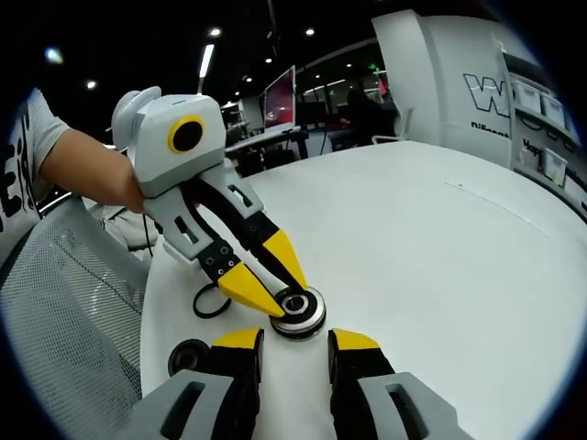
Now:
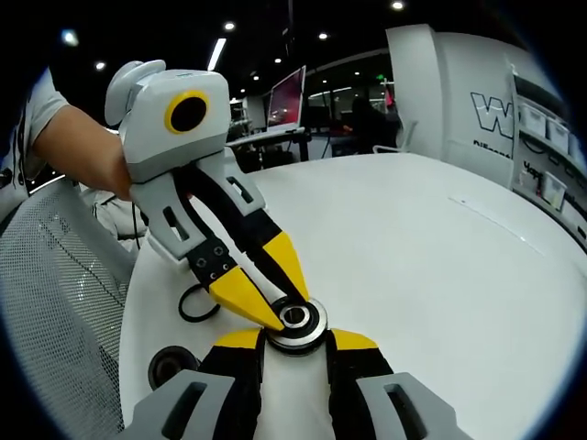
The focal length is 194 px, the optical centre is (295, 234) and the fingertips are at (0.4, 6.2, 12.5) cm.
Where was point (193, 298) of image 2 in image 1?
[206, 296]
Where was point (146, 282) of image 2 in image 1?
[161, 284]
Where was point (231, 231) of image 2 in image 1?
[235, 232]
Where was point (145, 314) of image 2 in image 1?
[162, 315]
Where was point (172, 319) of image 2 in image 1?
[188, 317]
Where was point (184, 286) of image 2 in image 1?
[198, 285]
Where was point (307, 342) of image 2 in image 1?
[307, 326]
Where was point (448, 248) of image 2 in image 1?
[445, 233]
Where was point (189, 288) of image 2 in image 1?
[203, 287]
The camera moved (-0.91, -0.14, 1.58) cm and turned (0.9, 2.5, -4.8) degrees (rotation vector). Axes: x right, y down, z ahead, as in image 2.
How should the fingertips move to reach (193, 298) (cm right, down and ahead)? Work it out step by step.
Match in image 1: (206, 296)
Lens distortion: too large to triangulate
Estimated depth ≈ 15.6 cm
Right of the camera ≈ -9.5 cm
Down from the camera ≈ 5.9 cm
From the fingertips = (right, down, depth) - fingertips = (-9.5, 5.9, 15.6) - (0.4, 6.2, 12.5) = (-9.9, -0.3, 3.1) cm
Would closing now pinch that exact spot? no
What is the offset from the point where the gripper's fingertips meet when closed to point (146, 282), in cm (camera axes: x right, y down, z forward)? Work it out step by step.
Match in image 1: (161, 284)
Lens distortion: too large to triangulate
Estimated depth ≈ 17.3 cm
Right of the camera ≈ -17.4 cm
Down from the camera ≈ 5.7 cm
From the fingertips = (right, down, depth) - fingertips = (-17.4, 5.7, 17.3) - (0.4, 6.2, 12.5) = (-17.8, -0.5, 4.8) cm
Would closing now pinch that exact spot? no
